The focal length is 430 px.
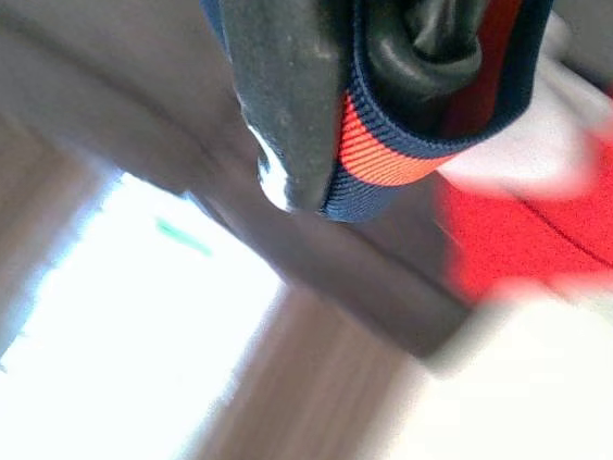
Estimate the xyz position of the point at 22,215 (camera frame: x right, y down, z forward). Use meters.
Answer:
(-0.809, -0.040, 1.259)

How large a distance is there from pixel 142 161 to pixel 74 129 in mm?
159

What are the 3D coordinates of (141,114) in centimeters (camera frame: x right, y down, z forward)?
(-36.9, -25.9, 98.6)

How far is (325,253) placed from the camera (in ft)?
3.37

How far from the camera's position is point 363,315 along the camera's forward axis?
40.96 inches

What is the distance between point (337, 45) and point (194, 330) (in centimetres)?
139.6

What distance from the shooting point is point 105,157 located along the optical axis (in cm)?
99.8

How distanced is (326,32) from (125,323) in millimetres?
1433

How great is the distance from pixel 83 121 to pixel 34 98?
110 mm

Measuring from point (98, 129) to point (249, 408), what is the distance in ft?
3.17

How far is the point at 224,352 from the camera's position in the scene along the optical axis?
4.604 feet

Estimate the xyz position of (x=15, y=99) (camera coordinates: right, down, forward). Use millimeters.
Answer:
(-633, -284, 964)

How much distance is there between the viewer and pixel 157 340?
1368 mm

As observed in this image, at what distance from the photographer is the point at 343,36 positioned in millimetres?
73

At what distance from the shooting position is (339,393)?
1.46 meters

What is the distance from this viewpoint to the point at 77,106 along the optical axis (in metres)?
0.97

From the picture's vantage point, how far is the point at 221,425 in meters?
1.42

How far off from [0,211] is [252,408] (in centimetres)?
95.7
